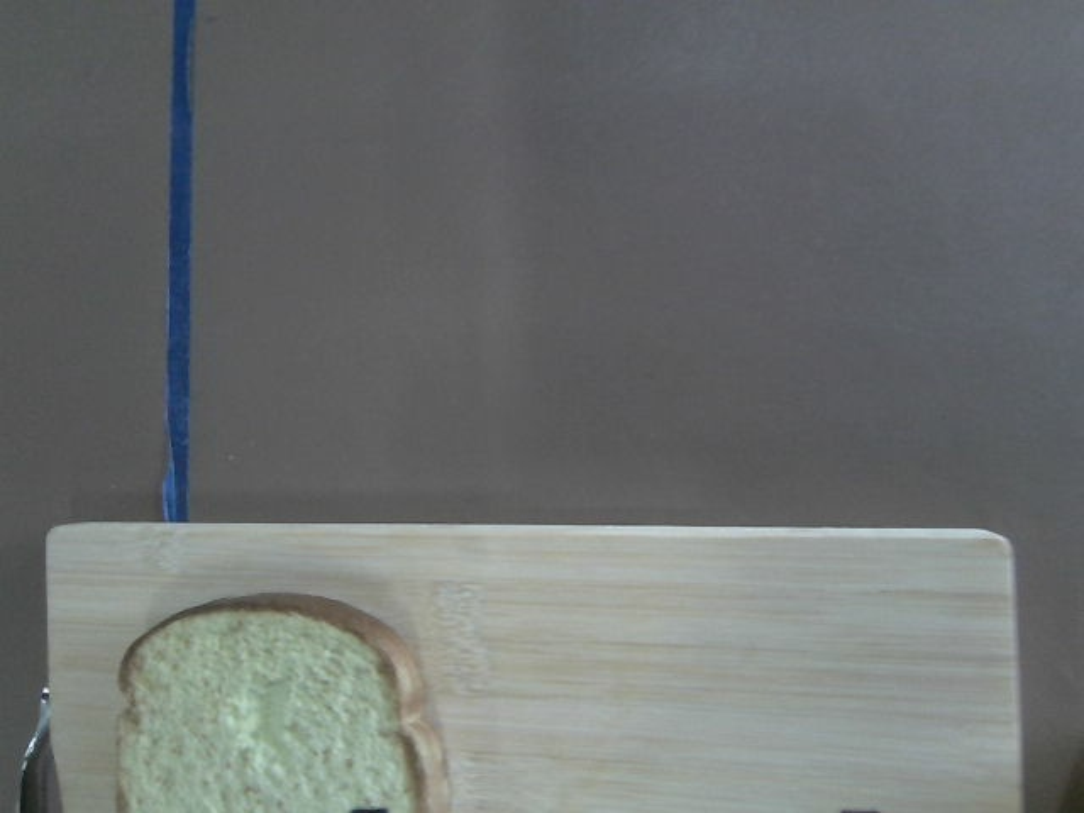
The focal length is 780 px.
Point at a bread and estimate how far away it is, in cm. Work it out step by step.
Location: (273, 702)
Endpoints: (126, 703), (422, 703)
Apparent size = 422 - 126 = 296 px
Real size: about 10.9 cm
Distance = focal length * real size / apparent size = 780 * 10.9 / 296 = 28.7 cm
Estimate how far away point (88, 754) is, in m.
0.299
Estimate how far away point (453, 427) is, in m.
0.290
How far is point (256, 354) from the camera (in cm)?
30.6
